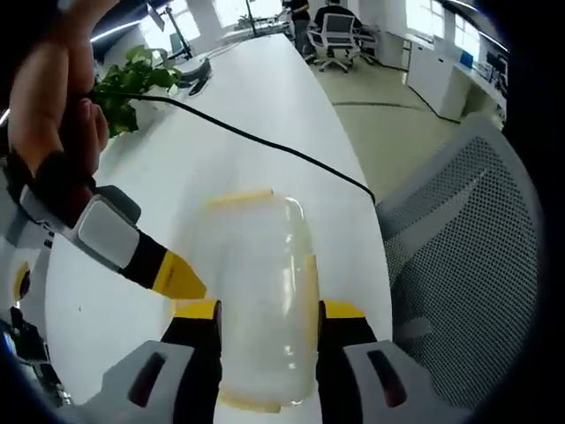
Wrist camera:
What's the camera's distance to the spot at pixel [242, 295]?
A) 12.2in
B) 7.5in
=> B
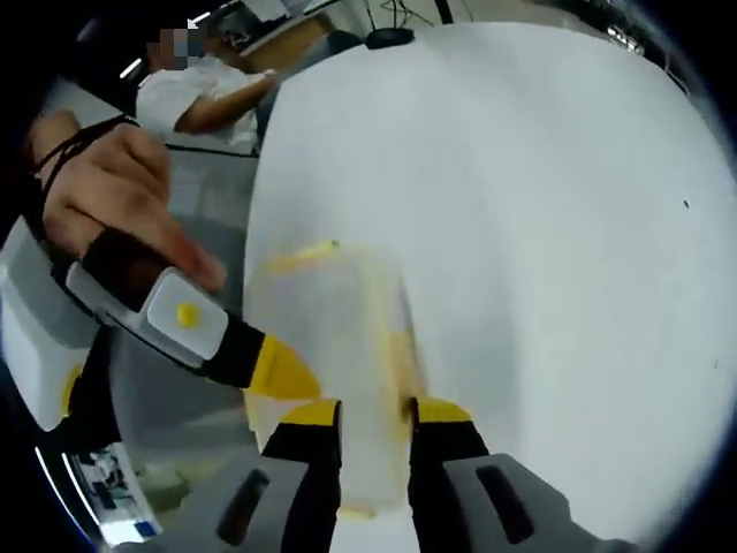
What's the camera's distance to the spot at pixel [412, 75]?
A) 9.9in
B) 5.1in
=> A
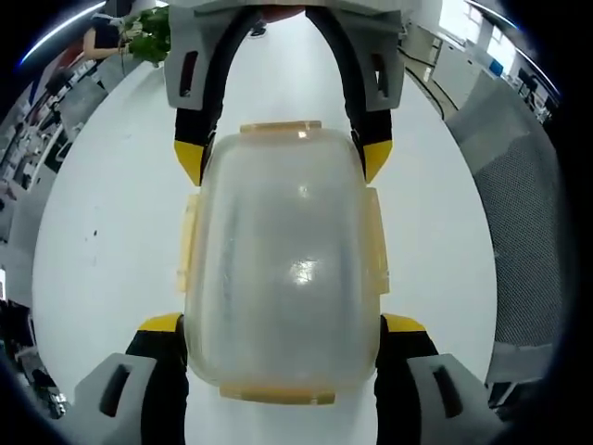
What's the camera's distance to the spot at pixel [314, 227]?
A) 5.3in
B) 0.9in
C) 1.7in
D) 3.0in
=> A
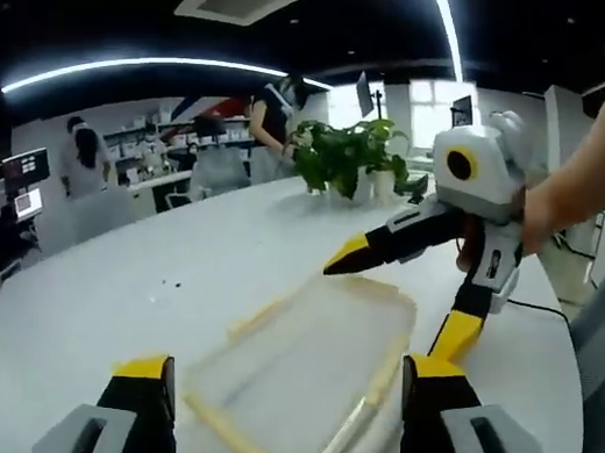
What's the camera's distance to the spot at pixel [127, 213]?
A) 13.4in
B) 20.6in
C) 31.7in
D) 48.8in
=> C
